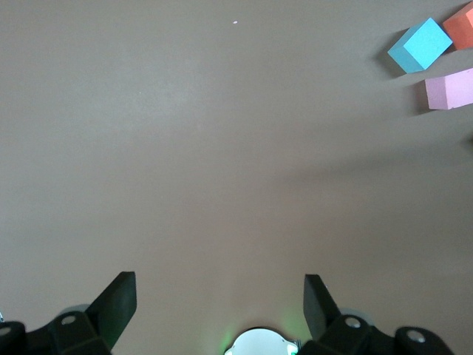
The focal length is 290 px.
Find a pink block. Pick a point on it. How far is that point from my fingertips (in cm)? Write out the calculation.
Where the fingertips would meet: at (220, 289), depth ≈ 16.4 cm
Pink block: at (451, 92), depth ≈ 51.1 cm
Ahead = object depth - fingertip depth = 51.1 - 16.4 = 34.7 cm
Right of the fingertips ≈ 39.3 cm
Down from the fingertips ≈ -22.2 cm
Distance = sqrt(ahead^2 + right^2 + down^2) = sqrt(34.7^2 + 39.3^2 + (-22.2)^2) = 56.9 cm
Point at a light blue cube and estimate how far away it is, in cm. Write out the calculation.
Location: (419, 47)
Edges: (406, 32), (434, 60)
Size in pixels = sqrt((434 - 406)^2 + (60 - 32)^2) = 40 px
Actual size ≈ 7.3 cm
Depth = focal length * actual size / size in pixels = 290 * 7.3 / 40 = 52.9 cm
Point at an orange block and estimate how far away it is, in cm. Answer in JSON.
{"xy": [459, 26], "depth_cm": 50.9}
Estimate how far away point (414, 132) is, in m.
0.586
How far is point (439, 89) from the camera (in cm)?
52.8
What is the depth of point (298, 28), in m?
0.545
